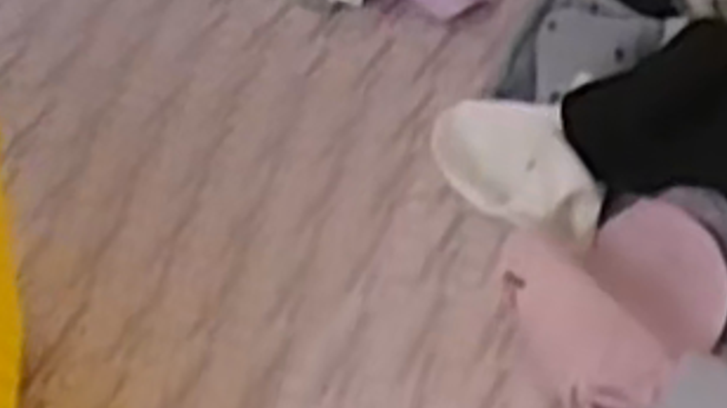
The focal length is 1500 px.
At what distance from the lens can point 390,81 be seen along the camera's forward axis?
75.0 centimetres

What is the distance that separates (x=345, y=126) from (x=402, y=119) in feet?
0.092

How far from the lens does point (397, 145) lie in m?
0.715

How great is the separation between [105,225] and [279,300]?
9.4 cm

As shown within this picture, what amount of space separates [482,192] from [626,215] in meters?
0.065

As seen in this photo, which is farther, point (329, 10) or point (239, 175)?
point (329, 10)

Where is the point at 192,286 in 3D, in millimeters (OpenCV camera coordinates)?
(-72, 35, 654)

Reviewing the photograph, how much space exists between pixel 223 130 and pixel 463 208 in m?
0.127

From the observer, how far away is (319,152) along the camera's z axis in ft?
2.342

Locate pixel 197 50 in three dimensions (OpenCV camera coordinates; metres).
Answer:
(-0.085, -0.078, 0.773)

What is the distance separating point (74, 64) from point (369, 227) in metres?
0.190

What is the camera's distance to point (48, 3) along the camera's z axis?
31.52 inches

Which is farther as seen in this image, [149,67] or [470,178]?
[149,67]

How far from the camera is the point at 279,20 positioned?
2.574 feet

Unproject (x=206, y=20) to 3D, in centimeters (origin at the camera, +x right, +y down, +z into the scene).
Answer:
(-8.2, -9.6, 78.8)

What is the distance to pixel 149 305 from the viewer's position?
0.650m

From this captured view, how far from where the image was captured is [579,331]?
0.592 m

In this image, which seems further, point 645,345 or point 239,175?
point 239,175

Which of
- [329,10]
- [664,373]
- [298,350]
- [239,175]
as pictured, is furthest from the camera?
[329,10]

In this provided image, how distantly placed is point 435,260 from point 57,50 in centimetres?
24.2

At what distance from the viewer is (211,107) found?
2.423 feet

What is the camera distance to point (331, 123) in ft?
2.387

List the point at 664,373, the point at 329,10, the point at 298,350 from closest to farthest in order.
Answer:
the point at 664,373
the point at 298,350
the point at 329,10
